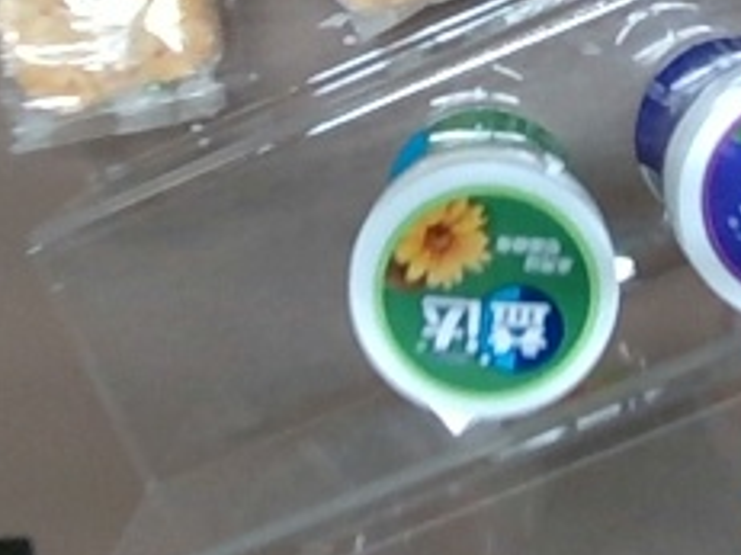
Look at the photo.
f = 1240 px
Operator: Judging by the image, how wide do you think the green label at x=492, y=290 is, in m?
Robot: 0.042 m
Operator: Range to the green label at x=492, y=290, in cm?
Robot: 24.9 cm
